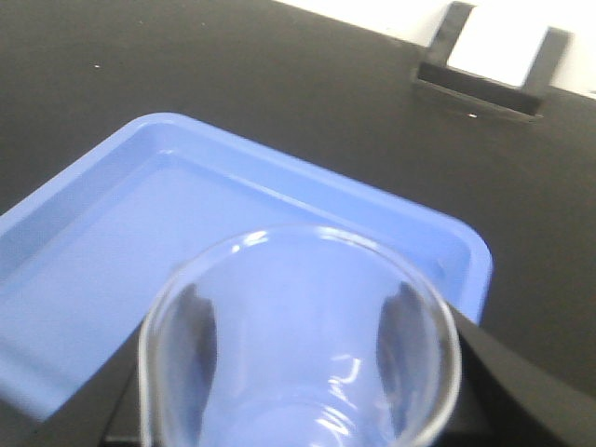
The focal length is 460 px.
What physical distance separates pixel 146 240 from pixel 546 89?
462mm

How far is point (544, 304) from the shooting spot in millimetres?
350

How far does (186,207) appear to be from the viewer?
38.3 centimetres

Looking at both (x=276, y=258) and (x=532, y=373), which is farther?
(x=276, y=258)

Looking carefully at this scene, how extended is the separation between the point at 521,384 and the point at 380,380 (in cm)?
4.0

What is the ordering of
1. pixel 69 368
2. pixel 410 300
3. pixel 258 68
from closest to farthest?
1. pixel 410 300
2. pixel 69 368
3. pixel 258 68

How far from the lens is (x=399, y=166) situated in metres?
0.451

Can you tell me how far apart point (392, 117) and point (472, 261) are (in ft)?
0.728

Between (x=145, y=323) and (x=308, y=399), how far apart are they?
49 millimetres

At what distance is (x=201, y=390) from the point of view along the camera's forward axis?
4.08 inches

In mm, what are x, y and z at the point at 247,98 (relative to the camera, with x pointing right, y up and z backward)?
(-56, 122, -509)

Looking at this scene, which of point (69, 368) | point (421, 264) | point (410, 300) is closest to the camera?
point (410, 300)

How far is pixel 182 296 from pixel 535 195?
1.384 ft

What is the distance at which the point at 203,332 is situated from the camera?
0.106 meters

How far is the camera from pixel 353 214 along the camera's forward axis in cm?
38.1

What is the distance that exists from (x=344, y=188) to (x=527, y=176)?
0.207 m

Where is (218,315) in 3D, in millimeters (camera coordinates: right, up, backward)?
(-19, -26, -111)

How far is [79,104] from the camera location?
474mm

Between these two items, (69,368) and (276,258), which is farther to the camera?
(69,368)

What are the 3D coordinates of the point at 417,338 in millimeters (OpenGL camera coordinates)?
(26, -28, -99)

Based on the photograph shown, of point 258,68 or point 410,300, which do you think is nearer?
point 410,300

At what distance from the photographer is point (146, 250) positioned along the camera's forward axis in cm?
34.8

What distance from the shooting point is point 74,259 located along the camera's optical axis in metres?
0.337
